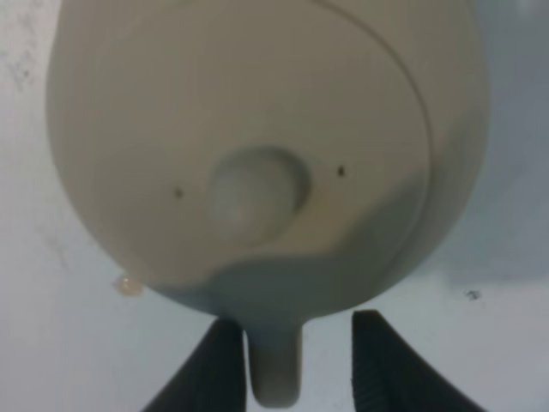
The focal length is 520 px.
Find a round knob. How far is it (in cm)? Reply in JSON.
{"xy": [260, 186], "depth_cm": 9.4}
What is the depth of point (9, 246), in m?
0.181
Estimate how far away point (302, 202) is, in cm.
9.7
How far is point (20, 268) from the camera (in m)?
0.185
